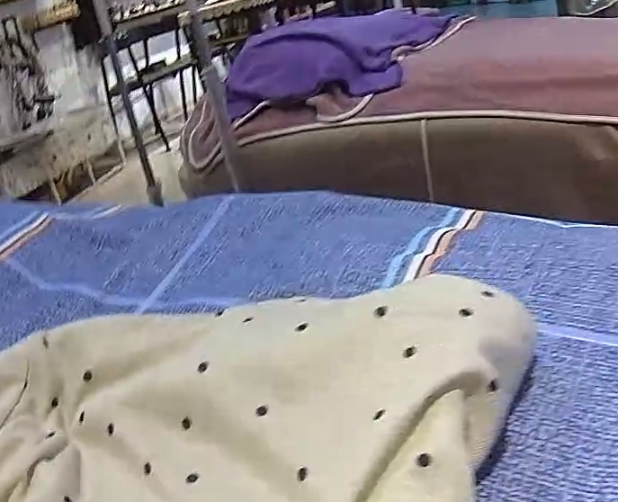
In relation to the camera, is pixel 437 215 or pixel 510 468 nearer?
pixel 510 468

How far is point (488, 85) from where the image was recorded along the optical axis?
0.803m

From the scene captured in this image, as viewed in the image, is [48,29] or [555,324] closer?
[555,324]

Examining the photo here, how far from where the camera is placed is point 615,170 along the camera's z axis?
704 mm

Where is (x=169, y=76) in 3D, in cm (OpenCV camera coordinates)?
(-78.8, -99.2, 368.6)

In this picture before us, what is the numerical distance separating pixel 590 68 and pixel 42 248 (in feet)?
2.175

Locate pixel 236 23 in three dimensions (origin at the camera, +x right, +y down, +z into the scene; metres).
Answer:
(-0.371, -1.130, 3.218)

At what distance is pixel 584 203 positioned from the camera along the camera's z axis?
0.728 metres

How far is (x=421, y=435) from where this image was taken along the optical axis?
0.204 metres

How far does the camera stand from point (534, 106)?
75.5 cm

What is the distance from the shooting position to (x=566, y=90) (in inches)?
29.86

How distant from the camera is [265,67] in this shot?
0.925 meters

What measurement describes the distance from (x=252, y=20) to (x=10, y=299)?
294.5 cm

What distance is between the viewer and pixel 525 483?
0.221 m

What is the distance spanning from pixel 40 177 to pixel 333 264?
9.624 feet

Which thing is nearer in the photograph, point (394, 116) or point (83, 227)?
point (83, 227)

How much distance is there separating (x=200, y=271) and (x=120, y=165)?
3.293 m
